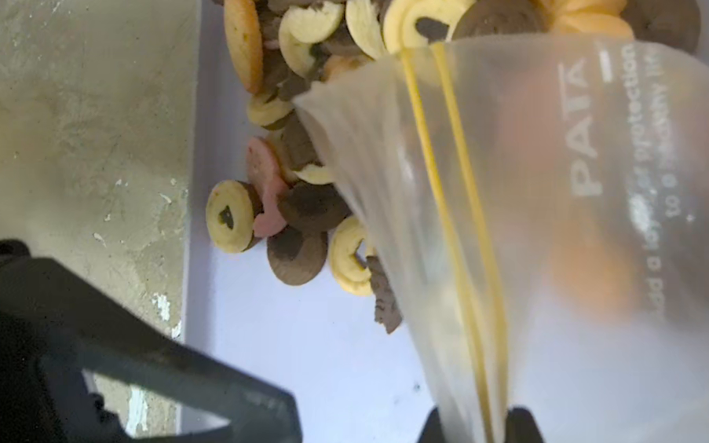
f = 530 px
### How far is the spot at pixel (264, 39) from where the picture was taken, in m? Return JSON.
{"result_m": 0.216}

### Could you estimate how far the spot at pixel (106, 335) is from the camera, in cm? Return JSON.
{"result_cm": 14.3}

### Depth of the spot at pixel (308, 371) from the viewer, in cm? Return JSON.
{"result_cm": 24.3}

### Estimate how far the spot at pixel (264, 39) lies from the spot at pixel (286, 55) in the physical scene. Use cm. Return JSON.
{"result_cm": 2.1}

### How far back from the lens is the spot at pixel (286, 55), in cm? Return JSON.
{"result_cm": 20.1}

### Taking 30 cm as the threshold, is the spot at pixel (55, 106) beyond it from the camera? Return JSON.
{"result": true}

